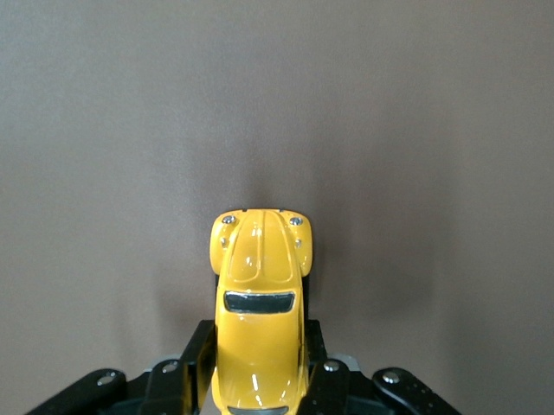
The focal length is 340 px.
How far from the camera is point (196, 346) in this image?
0.443 feet

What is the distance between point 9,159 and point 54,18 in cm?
7.3

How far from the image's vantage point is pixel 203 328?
0.15 meters

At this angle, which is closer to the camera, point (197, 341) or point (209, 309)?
point (197, 341)

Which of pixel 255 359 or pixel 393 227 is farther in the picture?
pixel 393 227

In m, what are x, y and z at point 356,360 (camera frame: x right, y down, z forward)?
(0.037, 0.073, 0.163)

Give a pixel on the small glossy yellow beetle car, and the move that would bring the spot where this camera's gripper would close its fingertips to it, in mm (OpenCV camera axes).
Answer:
[259, 321], offset (2, -17, -26)

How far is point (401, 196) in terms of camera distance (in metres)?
0.17

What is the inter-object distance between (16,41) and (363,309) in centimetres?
21.8

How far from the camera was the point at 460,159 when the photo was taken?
16.9 centimetres

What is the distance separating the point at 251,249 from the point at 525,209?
14.2cm

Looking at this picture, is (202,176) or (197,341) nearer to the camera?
(197,341)

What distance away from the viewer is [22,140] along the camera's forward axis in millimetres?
165

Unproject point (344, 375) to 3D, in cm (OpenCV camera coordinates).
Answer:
(2.2, 5.5, 11.2)

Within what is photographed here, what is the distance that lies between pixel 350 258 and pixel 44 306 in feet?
0.52

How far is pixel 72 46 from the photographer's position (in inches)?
6.44

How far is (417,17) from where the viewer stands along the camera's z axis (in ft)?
0.54

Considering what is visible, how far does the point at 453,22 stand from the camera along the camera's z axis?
0.544 ft
